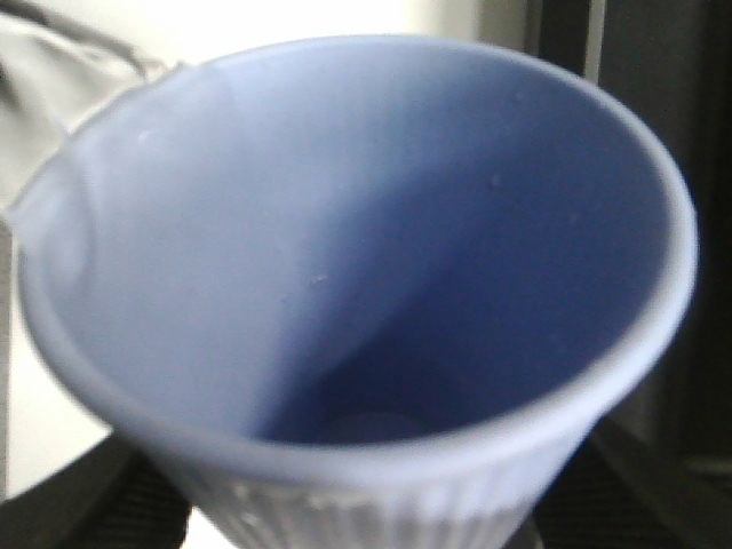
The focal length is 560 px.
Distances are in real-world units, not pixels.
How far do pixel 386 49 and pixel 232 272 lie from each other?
51 mm

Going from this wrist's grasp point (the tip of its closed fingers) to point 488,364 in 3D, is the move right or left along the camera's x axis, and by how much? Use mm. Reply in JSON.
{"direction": "right", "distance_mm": 27}

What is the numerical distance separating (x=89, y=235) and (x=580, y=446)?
0.248 feet

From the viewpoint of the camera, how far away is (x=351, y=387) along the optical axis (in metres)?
0.156

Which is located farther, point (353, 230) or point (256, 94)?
point (353, 230)

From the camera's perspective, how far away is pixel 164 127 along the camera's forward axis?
0.088 m

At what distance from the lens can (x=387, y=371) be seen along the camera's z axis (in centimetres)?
15.3

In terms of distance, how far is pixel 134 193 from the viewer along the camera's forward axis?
86 mm

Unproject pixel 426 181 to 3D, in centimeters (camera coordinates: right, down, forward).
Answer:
(1.2, -1.7, 11.9)

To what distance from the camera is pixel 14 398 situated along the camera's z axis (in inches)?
15.08

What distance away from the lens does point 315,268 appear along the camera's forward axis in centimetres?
12.3

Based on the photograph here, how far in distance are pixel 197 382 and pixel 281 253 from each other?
30 millimetres

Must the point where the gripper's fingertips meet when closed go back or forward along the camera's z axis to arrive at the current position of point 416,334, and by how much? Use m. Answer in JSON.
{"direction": "forward", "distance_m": 0.026}

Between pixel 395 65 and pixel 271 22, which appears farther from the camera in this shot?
pixel 271 22

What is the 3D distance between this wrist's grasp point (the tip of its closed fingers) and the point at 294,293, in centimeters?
3.1

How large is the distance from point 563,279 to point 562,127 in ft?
0.087

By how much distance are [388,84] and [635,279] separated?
0.058 metres

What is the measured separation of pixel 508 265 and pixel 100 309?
0.251 ft

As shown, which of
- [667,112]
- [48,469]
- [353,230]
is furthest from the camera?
[48,469]

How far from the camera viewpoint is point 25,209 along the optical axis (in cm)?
7.2

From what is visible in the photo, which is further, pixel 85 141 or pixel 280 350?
pixel 280 350

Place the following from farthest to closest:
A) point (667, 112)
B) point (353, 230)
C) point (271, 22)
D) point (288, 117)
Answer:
point (271, 22) → point (667, 112) → point (353, 230) → point (288, 117)

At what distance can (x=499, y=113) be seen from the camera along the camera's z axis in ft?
0.357

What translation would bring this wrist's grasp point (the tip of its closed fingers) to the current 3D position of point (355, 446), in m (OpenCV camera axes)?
(-0.005, 0.021, 0.044)

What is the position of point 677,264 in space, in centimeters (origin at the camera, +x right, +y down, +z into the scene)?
(3.3, 0.0, 6.1)

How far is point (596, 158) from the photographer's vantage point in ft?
0.287

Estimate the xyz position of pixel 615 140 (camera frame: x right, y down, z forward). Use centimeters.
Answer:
(3.6, -1.8, 8.2)
